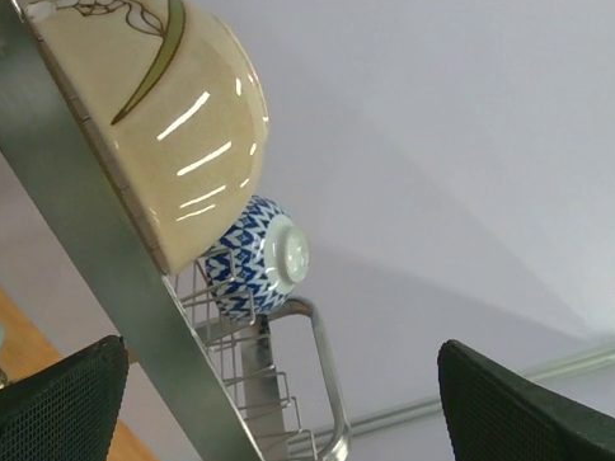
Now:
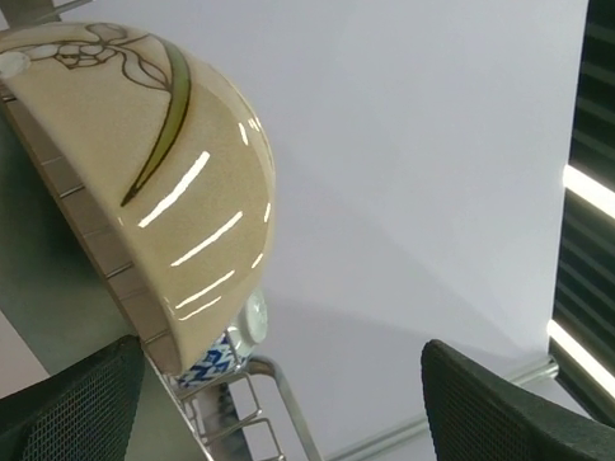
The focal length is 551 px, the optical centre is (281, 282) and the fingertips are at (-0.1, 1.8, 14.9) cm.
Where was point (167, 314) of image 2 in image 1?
[151, 216]
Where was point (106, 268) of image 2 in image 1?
[116, 179]
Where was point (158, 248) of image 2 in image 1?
[142, 159]
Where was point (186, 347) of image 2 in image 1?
[168, 248]
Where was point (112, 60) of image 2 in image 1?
[119, 10]
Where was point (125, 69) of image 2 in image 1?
[128, 17]
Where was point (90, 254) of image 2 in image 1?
[104, 167]
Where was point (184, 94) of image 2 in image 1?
[176, 40]
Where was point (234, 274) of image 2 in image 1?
[224, 189]
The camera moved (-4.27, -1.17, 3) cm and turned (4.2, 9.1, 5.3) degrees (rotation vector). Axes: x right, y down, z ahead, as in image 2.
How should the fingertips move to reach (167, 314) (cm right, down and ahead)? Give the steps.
Match in image 1: (151, 216)
Lens distortion: small
Without the rotation = (151, 216) rotated by (-4.2, -9.1, -5.3) degrees = (51, 271)
Parallax in x = 51 - 167 = -116 px
Pixels from centre = 51 - 281 = -230 px
Depth = (focal length × move right - pixels from centre × move ahead) / parallax = (551 × (-4.27) - (-230) × 3) / (-116) = (-2352.77 - (-690)) / (-116) = -1662.77 / (-116) = 14.3 cm
Right of the camera = (x - centre x) × depth / focal length = (167 - 281) × 14.3 / 551 = -3.0 cm
Down from the camera = (y - centre y) × depth / focal length = (314 - 282) × 14.3 / 551 = 0.8 cm
From the fingertips = (right, down, depth) - fingertips = (-3.0, 0.8, 14.3) - (-0.1, 1.8, 14.9) = (-2.9, -1.0, -0.6) cm
Would the fingertips close on that exact spot? maybe
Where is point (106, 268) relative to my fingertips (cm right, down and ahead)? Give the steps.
Match in image 1: (116, 179)
Lens distortion: small
Without the rotation = (116, 179) rotated by (-4.2, -9.1, -5.3) degrees = (10, 236)
Parallax in x = 10 - 106 = -96 px
Pixels from centre = 10 - 281 = -271 px
Depth = (focal length × move right - pixels from centre × move ahead) / parallax = (551 × (-4.27) - (-271) × 3) / (-96) = (-2352.77 - (-813)) / (-96) = -1539.77 / (-96) = 16.0 cm
Right of the camera = (x - centre x) × depth / focal length = (106 - 281) × 16.0 / 551 = -5.1 cm
Down from the camera = (y - centre y) × depth / focal length = (268 - 282) × 16.0 / 551 = -0.4 cm
From the fingertips = (right, down, depth) - fingertips = (-5.1, -0.4, 16.0) - (-0.1, 1.8, 14.9) = (-5.0, -2.2, 1.1) cm
Would the fingertips close on that exact spot? no
